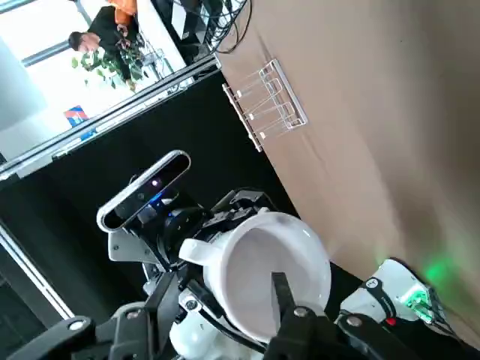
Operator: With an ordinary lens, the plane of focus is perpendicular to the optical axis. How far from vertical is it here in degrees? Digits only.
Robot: 12
